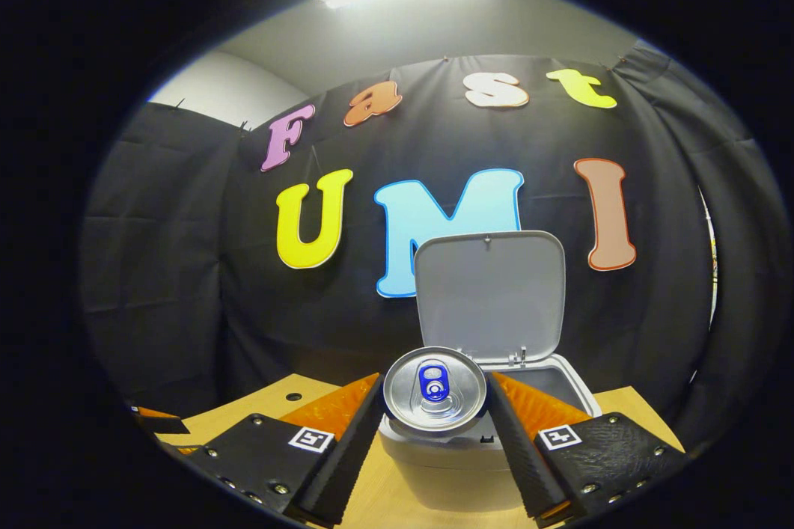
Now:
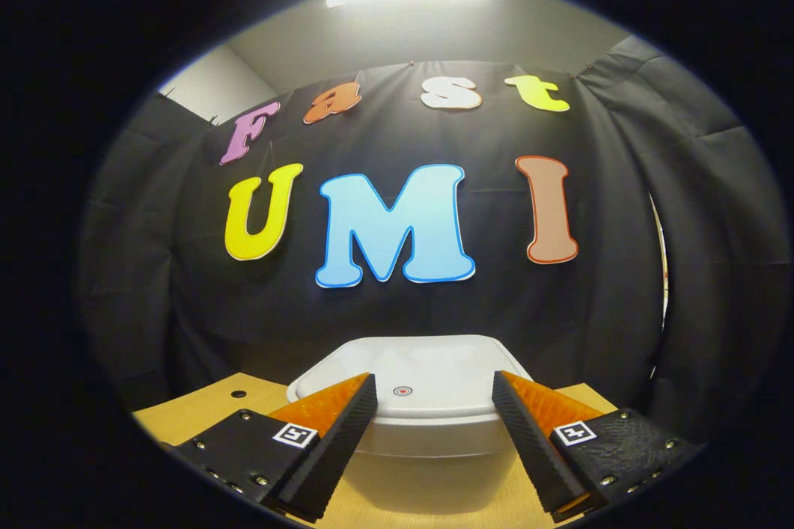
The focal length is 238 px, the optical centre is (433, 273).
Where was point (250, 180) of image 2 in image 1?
[297, 187]
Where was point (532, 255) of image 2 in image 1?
[593, 262]
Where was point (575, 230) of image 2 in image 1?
[633, 235]
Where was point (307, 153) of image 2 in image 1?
[355, 158]
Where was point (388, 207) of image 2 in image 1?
[448, 215]
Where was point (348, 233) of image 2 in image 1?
[408, 242]
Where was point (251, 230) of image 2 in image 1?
[304, 238]
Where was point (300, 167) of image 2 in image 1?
[349, 173]
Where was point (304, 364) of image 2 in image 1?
[366, 367]
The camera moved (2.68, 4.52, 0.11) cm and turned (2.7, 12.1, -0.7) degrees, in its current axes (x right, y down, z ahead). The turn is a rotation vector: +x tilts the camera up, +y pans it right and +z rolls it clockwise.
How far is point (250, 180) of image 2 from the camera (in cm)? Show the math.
Match in image 1: (297, 187)
Lens distortion: too large to triangulate
Depth ≈ 51.4 cm
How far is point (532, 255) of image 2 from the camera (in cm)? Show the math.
Match in image 1: (593, 262)
Lens distortion: too large to triangulate
Depth ≈ 49.7 cm
